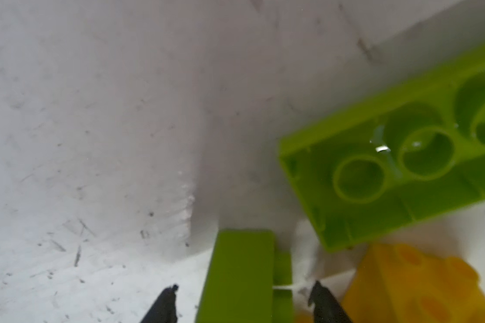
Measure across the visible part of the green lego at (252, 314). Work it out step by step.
Real size ≈ 2.7 cm
Endpoints: (196, 315), (293, 314)
Size in the image = √((293 − 196)² + (315 − 314)²) = 97 px
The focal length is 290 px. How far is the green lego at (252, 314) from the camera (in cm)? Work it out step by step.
Distance from the camera = focal length × real size / size in the image = 290 × 2.7 / 97 = 8.1 cm
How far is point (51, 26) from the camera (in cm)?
7.9
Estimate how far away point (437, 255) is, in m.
0.09
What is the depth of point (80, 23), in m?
0.08
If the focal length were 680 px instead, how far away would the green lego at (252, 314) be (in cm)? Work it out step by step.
Distance from the camera = focal length × real size / size in the image = 680 × 2.7 / 97 = 18.9 cm
